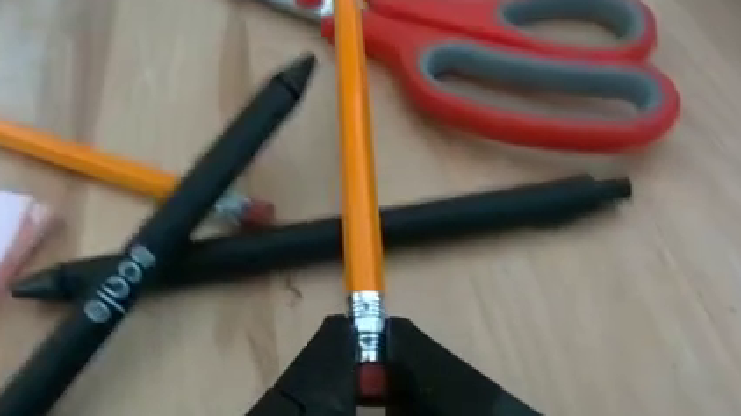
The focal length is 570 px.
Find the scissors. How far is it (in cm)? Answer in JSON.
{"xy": [438, 35], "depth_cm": 16.5}
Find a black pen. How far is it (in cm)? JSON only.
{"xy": [546, 204], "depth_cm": 13.0}
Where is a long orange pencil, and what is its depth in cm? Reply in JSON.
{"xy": [360, 178], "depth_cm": 12.3}
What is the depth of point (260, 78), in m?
0.18
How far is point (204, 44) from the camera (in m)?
0.19
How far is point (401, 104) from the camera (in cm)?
16.4
